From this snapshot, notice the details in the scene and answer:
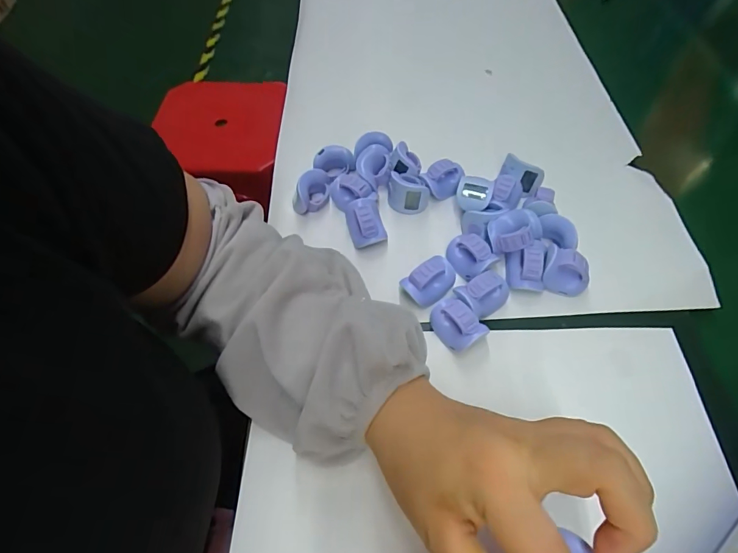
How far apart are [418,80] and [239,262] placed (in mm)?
753

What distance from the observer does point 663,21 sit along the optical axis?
91.8 cm

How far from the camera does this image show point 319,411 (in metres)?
0.230

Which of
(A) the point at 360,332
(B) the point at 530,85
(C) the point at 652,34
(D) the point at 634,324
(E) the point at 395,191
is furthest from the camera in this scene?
(C) the point at 652,34

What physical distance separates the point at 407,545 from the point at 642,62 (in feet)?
4.141

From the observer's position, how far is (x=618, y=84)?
1137 millimetres

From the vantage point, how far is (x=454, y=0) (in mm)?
666

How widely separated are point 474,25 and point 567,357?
65.7cm

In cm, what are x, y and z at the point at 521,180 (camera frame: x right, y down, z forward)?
(13.9, -8.7, 37.6)

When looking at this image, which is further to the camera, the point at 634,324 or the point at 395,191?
the point at 395,191

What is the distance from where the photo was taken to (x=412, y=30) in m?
0.742

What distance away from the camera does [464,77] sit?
0.864 metres

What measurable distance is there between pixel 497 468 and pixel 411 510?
0.047 m

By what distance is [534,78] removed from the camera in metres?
0.840

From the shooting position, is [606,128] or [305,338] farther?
[606,128]

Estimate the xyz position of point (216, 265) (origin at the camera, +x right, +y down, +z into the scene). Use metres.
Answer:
(-0.100, -0.007, 0.281)

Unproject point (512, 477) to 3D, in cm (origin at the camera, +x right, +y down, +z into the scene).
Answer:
(6.0, 8.4, 17.2)

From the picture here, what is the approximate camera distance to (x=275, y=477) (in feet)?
0.908

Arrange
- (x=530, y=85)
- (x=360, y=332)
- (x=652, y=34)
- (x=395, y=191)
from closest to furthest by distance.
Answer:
(x=360, y=332)
(x=395, y=191)
(x=530, y=85)
(x=652, y=34)

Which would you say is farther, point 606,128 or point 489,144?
point 489,144

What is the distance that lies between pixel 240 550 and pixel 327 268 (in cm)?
18.4

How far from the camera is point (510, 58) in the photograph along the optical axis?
2.651 feet

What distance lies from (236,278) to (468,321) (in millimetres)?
160
